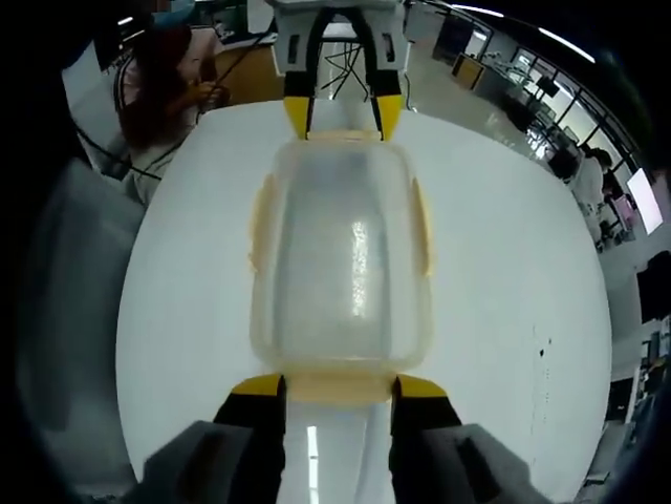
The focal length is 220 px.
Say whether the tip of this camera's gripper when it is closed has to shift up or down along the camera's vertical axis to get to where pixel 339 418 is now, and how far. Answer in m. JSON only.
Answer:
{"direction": "down", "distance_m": 0.083}

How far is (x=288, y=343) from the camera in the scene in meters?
0.168

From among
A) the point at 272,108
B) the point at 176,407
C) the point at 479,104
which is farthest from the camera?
the point at 479,104

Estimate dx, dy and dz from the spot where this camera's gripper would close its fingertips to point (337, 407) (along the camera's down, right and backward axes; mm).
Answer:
(72, -11, -47)

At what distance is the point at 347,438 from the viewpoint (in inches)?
6.45

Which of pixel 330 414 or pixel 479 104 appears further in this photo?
pixel 479 104

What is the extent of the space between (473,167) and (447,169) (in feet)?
0.258

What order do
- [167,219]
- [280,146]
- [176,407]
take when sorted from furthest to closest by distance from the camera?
1. [280,146]
2. [167,219]
3. [176,407]

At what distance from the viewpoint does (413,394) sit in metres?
0.082

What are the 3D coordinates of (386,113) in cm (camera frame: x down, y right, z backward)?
(-12.6, 4.0, -14.5)

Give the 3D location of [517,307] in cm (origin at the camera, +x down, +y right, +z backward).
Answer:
(5.3, 25.1, -22.9)

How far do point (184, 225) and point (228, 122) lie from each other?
239mm

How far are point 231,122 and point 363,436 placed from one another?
0.511m

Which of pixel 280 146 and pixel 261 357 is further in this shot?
pixel 280 146

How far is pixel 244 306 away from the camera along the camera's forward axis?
20.2cm

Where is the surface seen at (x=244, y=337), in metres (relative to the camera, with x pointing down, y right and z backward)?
(0.065, -0.088, -0.191)

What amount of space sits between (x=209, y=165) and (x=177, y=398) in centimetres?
31.4

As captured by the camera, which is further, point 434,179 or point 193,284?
point 434,179

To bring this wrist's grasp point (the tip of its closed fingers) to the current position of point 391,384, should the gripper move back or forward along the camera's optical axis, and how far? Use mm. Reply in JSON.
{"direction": "back", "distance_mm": 21}

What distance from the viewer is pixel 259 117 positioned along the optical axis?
12.67 inches

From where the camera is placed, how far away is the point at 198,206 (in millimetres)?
240

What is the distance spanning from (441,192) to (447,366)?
23.5 centimetres

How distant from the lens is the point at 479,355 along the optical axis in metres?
0.202

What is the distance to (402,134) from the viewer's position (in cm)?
33.0

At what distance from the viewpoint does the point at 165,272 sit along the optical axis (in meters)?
0.204

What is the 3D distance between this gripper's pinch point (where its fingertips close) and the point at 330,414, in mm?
92

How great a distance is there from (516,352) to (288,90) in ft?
1.246
